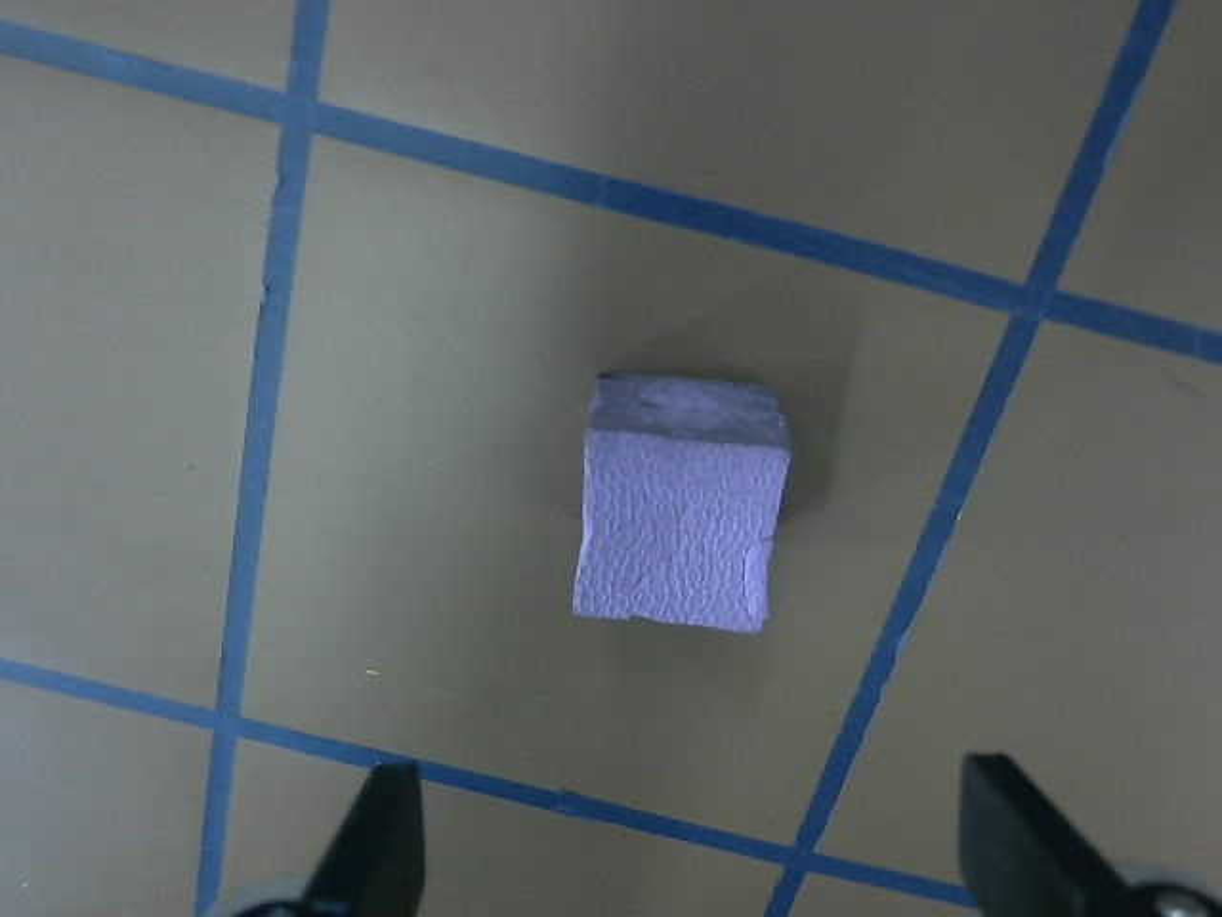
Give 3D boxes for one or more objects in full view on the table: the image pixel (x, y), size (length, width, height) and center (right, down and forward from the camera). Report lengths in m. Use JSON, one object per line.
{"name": "purple cube", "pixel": [684, 478], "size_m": [0.059, 0.055, 0.065], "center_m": [0.021, 0.008, 0.275]}

